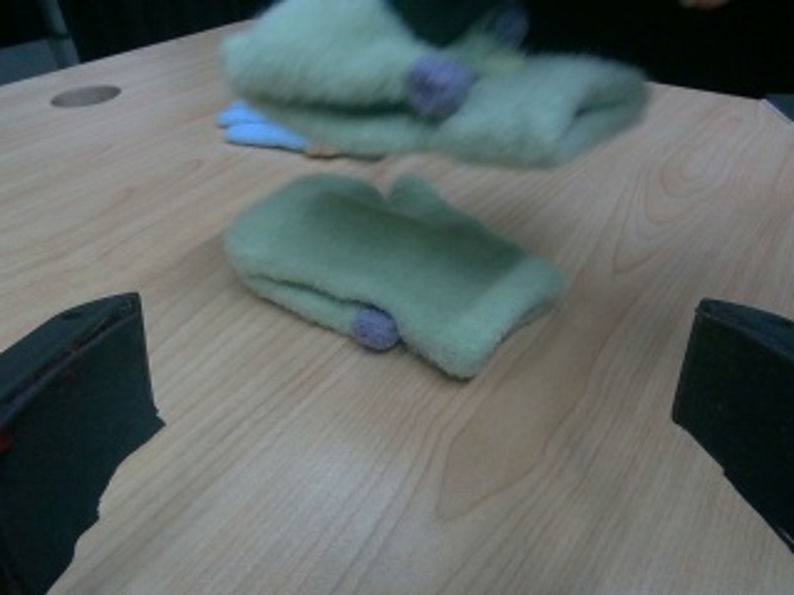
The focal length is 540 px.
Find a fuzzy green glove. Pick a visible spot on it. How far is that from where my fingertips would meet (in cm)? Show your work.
Where the fingertips would meet: at (408, 333), depth ≈ 11.4 cm
Fuzzy green glove: at (385, 266), depth ≈ 18.3 cm
Forward = object depth - fingertip depth = 18.3 - 11.4 = 6.9 cm
Right of the fingertips ≈ -0.2 cm
Down from the fingertips ≈ -1.8 cm
Total distance = sqrt(forward^2 + right^2 + down^2) = sqrt(6.9^2 + (-0.2)^2 + (-1.8)^2) = 7.1 cm
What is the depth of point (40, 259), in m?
0.231
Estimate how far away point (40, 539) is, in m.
0.064
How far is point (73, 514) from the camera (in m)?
0.069
